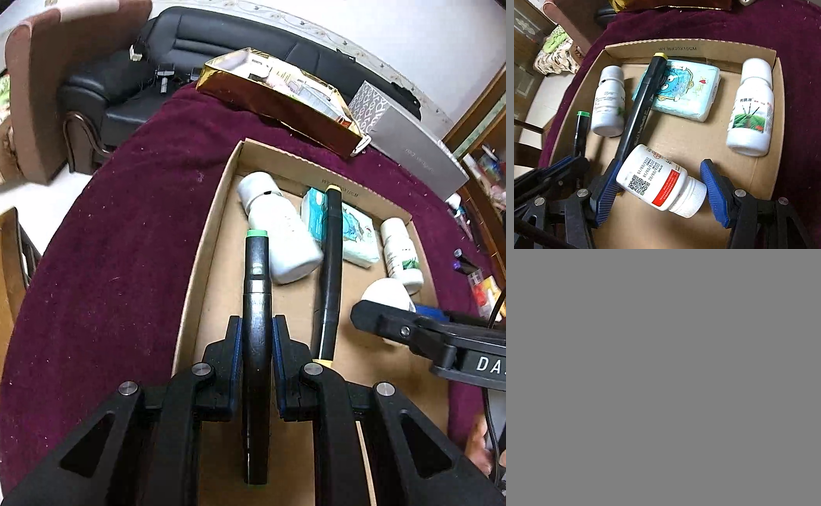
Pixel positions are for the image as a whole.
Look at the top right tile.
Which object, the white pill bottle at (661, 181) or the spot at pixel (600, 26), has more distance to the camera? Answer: spot at pixel (600, 26)
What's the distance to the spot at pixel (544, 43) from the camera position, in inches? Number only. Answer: 65.5
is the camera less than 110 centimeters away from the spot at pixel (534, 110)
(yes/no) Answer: no
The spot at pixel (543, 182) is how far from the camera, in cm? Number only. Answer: 9.6
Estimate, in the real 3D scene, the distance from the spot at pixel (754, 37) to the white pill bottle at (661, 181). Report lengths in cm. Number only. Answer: 19.0
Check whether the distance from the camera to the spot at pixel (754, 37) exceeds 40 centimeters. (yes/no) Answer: no
